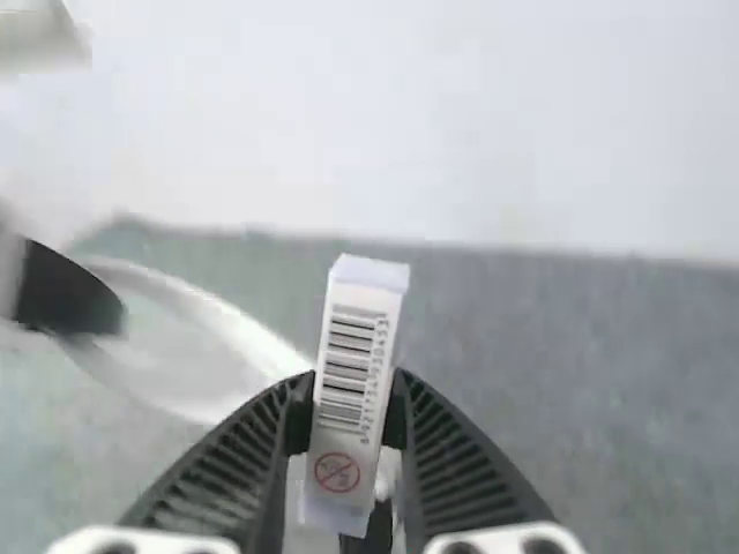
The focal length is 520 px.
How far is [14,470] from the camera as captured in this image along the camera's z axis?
41.5 centimetres

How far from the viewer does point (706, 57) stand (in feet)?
1.08

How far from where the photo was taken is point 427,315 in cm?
42.5

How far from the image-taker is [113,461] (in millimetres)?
397

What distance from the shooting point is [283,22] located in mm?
416

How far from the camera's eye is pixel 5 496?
39.7 centimetres

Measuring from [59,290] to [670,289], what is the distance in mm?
384

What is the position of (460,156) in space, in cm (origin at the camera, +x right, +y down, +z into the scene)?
(6.7, -10.1, 43.5)

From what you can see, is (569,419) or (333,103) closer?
(569,419)

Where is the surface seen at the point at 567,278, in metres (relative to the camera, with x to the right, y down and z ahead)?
(0.150, 0.001, 0.418)

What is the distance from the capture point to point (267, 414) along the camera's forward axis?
0.11 m

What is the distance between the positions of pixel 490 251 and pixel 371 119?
155 mm

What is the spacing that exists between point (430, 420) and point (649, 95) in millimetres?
339

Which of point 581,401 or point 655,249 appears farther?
point 655,249

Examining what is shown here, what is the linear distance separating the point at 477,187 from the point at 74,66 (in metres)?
0.43

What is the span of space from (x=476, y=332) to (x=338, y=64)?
24.1 cm

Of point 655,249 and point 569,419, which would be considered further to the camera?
point 655,249

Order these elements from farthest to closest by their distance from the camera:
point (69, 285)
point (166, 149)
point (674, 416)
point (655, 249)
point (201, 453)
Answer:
1. point (166, 149)
2. point (655, 249)
3. point (674, 416)
4. point (69, 285)
5. point (201, 453)

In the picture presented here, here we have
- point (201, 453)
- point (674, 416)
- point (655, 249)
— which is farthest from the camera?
point (655, 249)

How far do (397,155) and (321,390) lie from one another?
36.8cm

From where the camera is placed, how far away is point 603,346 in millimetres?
362

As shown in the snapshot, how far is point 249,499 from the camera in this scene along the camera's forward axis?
8.3 cm

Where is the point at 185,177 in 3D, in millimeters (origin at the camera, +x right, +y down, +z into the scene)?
(-215, -111, 578)
